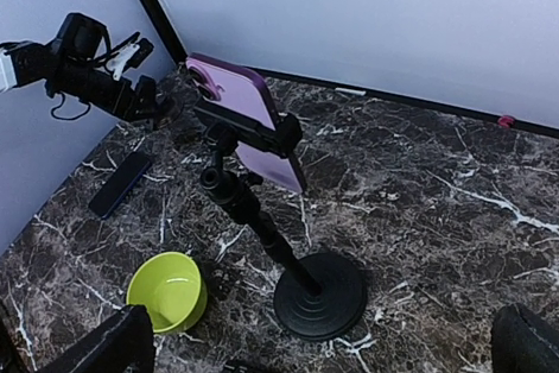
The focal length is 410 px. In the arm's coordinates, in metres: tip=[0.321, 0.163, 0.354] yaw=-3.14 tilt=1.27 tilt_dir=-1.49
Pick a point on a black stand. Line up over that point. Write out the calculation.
Black stand: pixel (321, 292)
Where the gripper would land: below the picture
Gap right in the picture ≈ -0.084 m
Gap up in the picture ≈ 0.158 m
Picture right, in the arm's axes = (cos(yaw), sin(yaw)) = (cos(-3.14), sin(-3.14)) = (-1.000, -0.002)
Picture up, in the arm's axes = (-sin(yaw), cos(yaw)) = (0.002, -1.000)
Move = gap right · picture right + gap up · picture up = -0.084 · (-1.000, -0.002) + 0.158 · (0.002, -1.000) = (0.084, -0.158) m
Target = tip + move = (0.321, 0.163) + (0.084, -0.158) = (0.405, 0.005) m
Distance to move = √(0.084² + (-0.158)²) = 0.179 m
Lined up before moving (within 0.02 m)? 0.179 ≥ 0.02, so no
